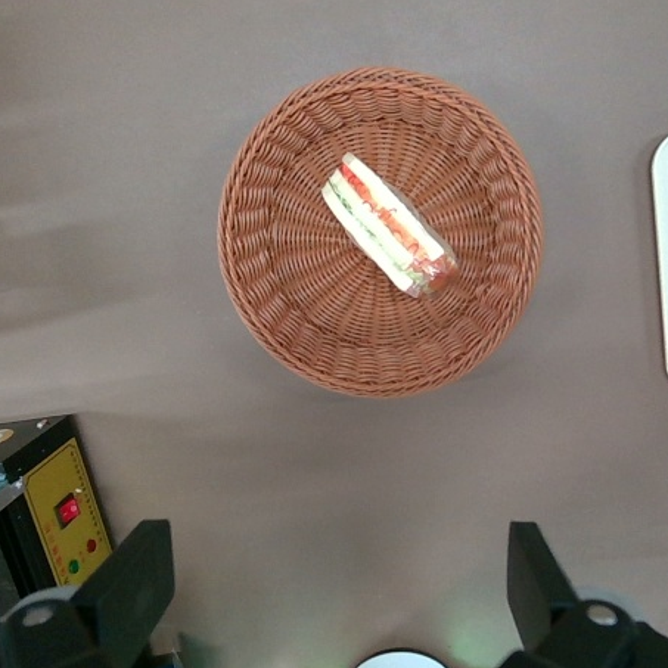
Q1. Would you mind estimating how wide the round reddish-brown basket at 280,280 is (centimeters)? Use a full sentence.
A1. To fit around the round reddish-brown basket at 280,280, the fingers should spread 29.3 centimeters.

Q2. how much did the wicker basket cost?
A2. can't tell from the photo

Q3. I want the one farther from the camera, the sandwich at 388,224 or the round reddish-brown basket at 280,280. Use a full sentence.
A3. Between the sandwich at 388,224 and the round reddish-brown basket at 280,280, the more distant from the lens is the round reddish-brown basket.

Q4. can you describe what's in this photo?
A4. a wrapped sandwich sits in a round woven basket on a grey surface, with a black and yellow device at the lower left and dark gripper fingers at the bottom.

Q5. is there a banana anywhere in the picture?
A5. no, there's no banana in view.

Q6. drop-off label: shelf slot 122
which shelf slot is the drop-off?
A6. slot 122

